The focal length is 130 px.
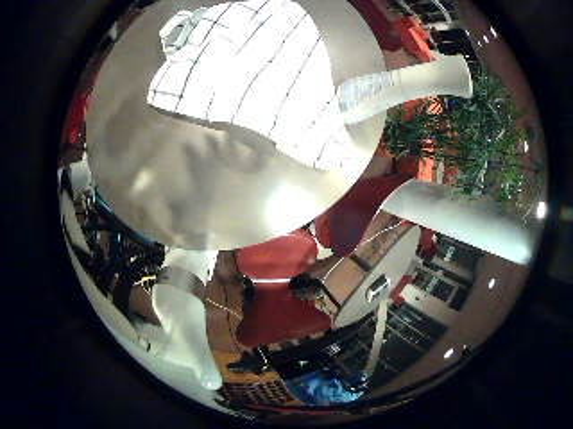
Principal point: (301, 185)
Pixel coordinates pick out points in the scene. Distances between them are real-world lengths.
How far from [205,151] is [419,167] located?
2197 mm

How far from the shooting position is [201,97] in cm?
14.4

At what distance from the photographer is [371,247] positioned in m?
2.281

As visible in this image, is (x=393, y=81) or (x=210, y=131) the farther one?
(x=210, y=131)

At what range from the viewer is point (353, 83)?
0.236 meters

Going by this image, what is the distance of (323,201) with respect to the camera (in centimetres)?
31.8

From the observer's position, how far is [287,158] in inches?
10.27

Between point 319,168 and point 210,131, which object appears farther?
point 319,168

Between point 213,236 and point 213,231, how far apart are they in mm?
12

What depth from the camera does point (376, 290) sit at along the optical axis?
602 mm

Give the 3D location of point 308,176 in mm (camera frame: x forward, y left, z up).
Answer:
(288, -8, 4)

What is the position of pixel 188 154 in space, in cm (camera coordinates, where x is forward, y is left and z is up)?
(17.6, 19.2, 3.8)

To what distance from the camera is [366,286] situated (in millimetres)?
585

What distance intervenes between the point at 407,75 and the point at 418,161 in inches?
78.32

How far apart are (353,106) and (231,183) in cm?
27.4

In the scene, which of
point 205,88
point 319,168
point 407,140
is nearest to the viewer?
point 205,88

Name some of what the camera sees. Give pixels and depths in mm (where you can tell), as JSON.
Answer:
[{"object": "round white table", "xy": [197, 188], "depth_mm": 191}, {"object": "white cloth", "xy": [242, 63], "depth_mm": 155}, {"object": "green plant", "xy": [470, 134]}]

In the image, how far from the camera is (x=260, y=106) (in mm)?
173
